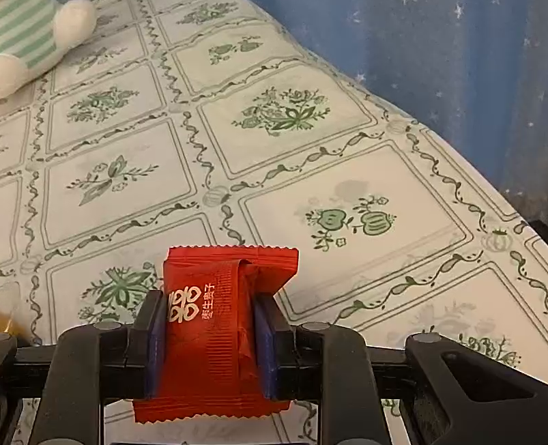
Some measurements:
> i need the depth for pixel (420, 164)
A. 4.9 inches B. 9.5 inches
B.
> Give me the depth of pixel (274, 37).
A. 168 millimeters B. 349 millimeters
B.
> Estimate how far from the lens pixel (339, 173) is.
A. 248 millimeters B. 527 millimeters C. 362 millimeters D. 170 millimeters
A.
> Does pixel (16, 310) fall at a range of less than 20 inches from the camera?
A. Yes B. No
A.
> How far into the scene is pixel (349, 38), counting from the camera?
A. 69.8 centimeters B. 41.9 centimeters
A.
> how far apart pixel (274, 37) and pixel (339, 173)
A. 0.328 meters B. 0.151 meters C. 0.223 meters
B.
